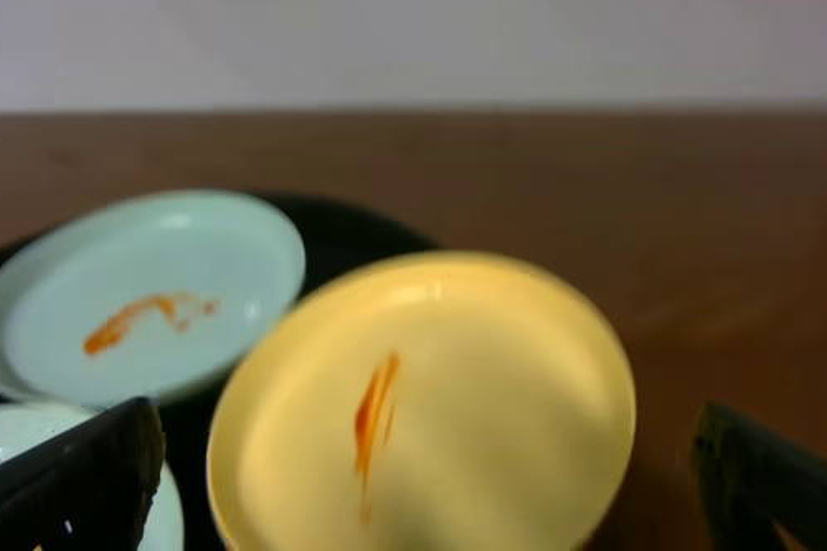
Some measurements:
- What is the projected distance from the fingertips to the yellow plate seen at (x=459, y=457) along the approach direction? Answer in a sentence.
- Only counting the approach direction, the yellow plate seen at (x=459, y=457) is forward of the fingertip plane by 0.103 m.
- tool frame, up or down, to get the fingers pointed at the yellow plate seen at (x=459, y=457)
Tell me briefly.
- Move the gripper down.
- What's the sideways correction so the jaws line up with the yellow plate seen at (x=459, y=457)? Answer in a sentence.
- The side-to-side move that centers the gripper on the yellow plate seen at (x=459, y=457) is 0.017 m right.
